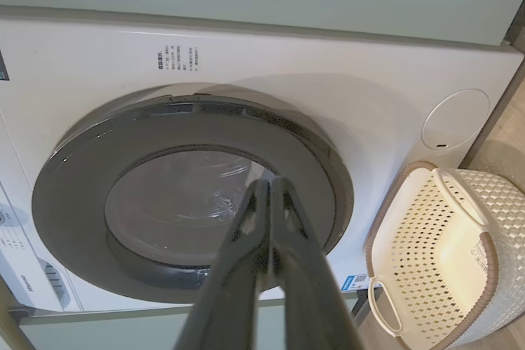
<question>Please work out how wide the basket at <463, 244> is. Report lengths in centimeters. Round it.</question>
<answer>31 cm</answer>
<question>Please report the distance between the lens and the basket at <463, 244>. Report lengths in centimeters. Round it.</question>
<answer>60 cm</answer>
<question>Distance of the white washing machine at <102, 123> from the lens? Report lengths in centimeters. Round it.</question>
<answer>36 cm</answer>
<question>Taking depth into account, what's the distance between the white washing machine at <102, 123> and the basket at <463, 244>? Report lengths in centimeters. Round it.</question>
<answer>61 cm</answer>
